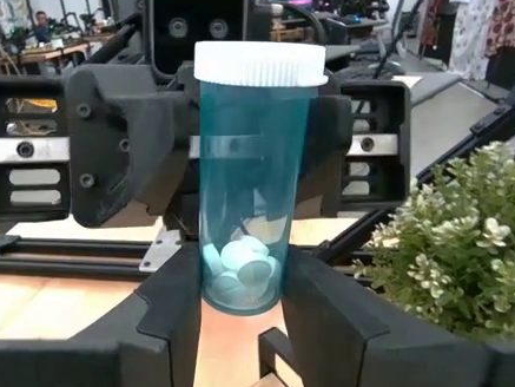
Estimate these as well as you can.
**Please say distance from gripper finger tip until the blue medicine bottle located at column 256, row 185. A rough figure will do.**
3cm

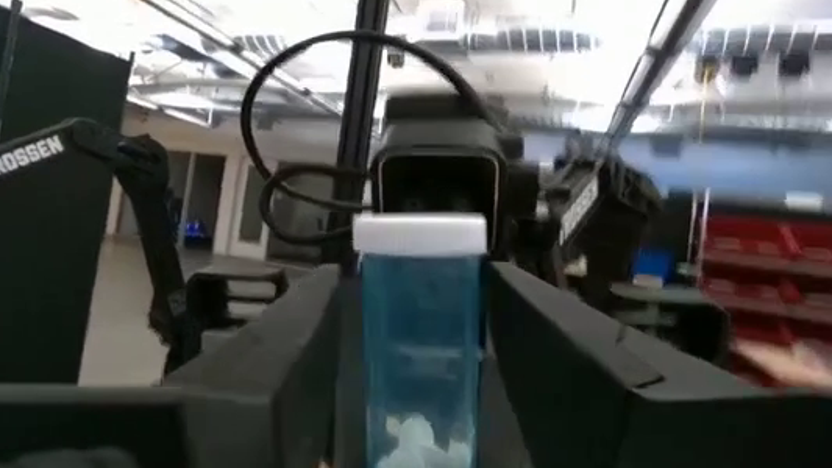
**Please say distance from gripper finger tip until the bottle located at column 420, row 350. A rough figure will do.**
2cm

